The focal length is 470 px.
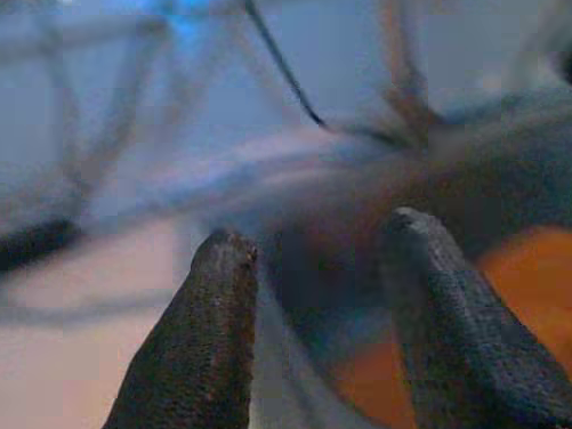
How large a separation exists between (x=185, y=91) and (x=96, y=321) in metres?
0.266

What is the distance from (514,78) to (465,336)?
636 millimetres

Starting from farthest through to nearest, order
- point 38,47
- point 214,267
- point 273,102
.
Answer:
point 273,102 → point 38,47 → point 214,267

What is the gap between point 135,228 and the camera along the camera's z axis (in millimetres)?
491

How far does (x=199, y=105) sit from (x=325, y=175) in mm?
159

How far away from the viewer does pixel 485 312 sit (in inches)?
2.61

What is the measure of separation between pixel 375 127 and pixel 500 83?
191 mm

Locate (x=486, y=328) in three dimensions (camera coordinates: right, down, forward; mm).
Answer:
(28, 16, 64)

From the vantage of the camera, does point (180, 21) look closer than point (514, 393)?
No

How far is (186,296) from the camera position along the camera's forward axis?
7.5 centimetres

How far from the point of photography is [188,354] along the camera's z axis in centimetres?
6.4

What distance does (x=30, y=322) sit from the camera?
1.160ft

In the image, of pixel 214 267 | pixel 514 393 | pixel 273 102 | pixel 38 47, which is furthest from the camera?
pixel 273 102

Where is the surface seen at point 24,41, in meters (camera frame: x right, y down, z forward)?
(-0.246, -0.163, 0.433)

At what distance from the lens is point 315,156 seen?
1.798ft

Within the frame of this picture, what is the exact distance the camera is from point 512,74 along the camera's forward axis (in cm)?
60.2

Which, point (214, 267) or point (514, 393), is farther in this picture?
point (214, 267)

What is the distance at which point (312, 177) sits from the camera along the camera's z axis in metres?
0.527

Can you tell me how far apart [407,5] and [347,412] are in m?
0.477

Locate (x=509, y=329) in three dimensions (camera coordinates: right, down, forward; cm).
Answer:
(3.1, 1.6, 6.4)

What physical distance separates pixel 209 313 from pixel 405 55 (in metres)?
0.495

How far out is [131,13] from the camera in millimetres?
444

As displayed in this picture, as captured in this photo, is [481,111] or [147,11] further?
[481,111]
